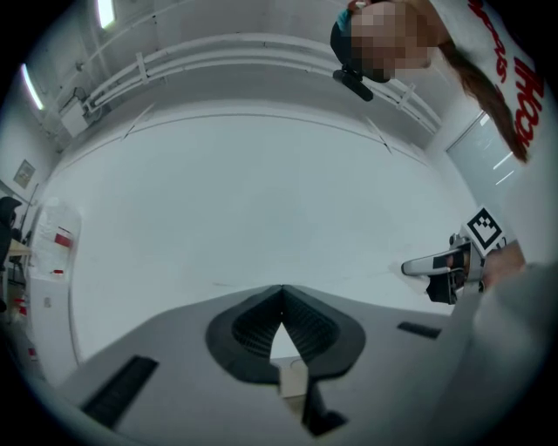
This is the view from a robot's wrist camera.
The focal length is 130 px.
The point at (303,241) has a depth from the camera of 47.3 cm.
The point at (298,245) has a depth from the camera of 46.6 cm.
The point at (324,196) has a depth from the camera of 56.9 cm.
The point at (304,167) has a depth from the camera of 62.6 cm.
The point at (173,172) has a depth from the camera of 52.6 cm.
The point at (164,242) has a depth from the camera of 40.1 cm.
